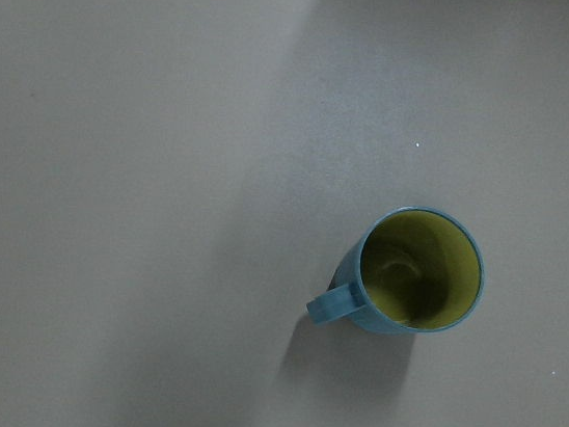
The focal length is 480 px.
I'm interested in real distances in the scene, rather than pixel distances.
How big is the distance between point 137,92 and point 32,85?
91 millimetres

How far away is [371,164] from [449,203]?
76mm

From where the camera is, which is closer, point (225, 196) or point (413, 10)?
point (225, 196)

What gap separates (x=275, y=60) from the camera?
0.447 m

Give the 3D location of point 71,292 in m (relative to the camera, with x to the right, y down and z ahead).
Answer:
(-0.169, 0.062, 0.376)

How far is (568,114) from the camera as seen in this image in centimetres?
46.0

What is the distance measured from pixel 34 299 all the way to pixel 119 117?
16.6 centimetres

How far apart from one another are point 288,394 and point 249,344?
0.158ft

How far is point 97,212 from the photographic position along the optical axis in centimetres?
39.5

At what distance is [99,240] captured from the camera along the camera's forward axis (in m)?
0.389

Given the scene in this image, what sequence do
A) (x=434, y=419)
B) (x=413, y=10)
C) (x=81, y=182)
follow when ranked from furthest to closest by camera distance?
(x=413, y=10) > (x=81, y=182) > (x=434, y=419)

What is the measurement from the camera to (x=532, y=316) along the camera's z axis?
15.93 inches

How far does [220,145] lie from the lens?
1.379 ft

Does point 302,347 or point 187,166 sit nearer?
point 302,347

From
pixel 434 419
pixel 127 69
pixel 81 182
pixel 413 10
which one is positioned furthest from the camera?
pixel 413 10

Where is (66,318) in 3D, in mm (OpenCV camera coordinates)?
(-169, 82, 371)

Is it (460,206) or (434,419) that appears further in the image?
(460,206)

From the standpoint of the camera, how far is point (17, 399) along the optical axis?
352mm

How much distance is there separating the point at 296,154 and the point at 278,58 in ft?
0.314

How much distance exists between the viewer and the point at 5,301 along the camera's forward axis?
1.214 ft

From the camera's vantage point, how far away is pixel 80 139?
41.1 centimetres

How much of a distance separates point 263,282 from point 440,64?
267mm

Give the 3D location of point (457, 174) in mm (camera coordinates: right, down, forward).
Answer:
(155, -35, 433)
